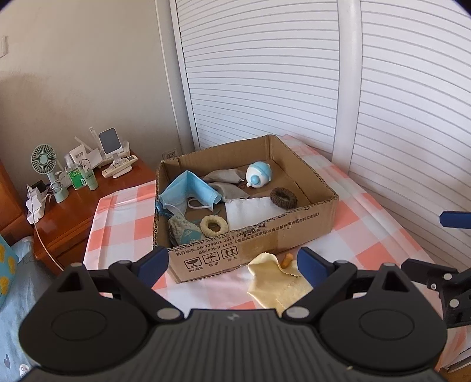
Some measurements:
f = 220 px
- If the camera's axes are x right, y down, z forward, what are the coordinates of the blue-and-white round toy relative to the camera, in millimetres?
= 44, -39, 395
- Output the position of the blue face mask relative to the camera: x, y, z in millimetres, axes x right, y down, z forward.
= -83, -23, 389
